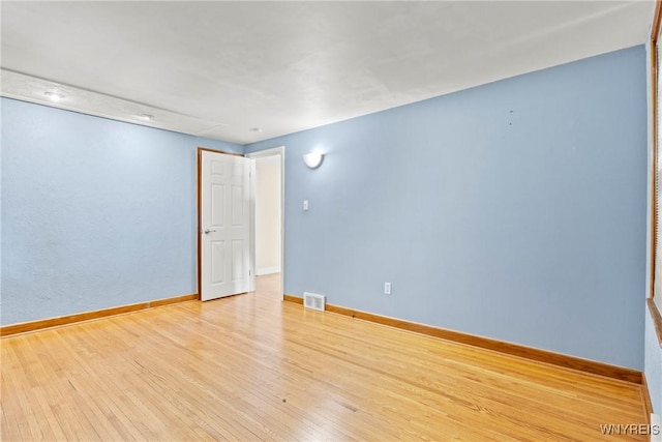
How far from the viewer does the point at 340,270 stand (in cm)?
397

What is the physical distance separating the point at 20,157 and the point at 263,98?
250 centimetres

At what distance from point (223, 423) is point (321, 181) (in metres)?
2.91

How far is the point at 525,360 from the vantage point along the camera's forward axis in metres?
2.62

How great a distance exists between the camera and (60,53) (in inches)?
91.2

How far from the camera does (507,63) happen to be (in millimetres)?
2496

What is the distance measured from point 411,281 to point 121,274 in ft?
11.3

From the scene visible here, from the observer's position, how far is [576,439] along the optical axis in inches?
66.9

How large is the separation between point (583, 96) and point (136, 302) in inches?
199

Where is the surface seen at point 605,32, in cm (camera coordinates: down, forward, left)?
(-121, 208, -177)

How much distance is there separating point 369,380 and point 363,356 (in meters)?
0.40

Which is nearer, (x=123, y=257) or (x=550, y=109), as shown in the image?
(x=550, y=109)

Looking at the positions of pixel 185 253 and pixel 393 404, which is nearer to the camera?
pixel 393 404

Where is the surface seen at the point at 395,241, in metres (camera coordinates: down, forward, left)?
(0.22, 3.47, -0.69)

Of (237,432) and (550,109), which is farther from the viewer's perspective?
(550,109)

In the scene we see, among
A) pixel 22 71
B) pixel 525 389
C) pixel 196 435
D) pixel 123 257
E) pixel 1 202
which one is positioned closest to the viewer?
pixel 196 435

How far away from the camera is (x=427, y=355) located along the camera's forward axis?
9.03 feet

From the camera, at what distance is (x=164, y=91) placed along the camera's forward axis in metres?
3.03

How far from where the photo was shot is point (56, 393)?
7.06 ft

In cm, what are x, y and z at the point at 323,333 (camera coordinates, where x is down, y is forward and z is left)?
(114, 327, 8)

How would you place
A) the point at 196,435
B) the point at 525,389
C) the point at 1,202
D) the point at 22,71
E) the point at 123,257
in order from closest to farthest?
the point at 196,435 → the point at 525,389 → the point at 22,71 → the point at 1,202 → the point at 123,257

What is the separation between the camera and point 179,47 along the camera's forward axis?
2.23 meters

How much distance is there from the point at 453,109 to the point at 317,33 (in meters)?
1.61
